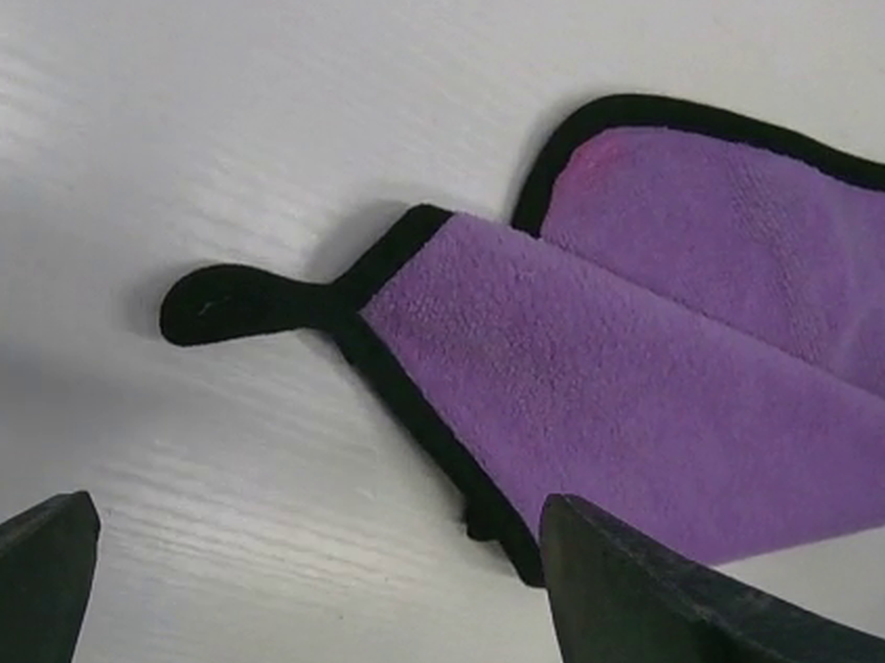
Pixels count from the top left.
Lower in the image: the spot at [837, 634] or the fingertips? the spot at [837, 634]
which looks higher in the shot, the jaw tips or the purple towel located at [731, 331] the purple towel located at [731, 331]
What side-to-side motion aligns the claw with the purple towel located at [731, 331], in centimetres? right: 12.7
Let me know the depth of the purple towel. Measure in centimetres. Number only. 25.8
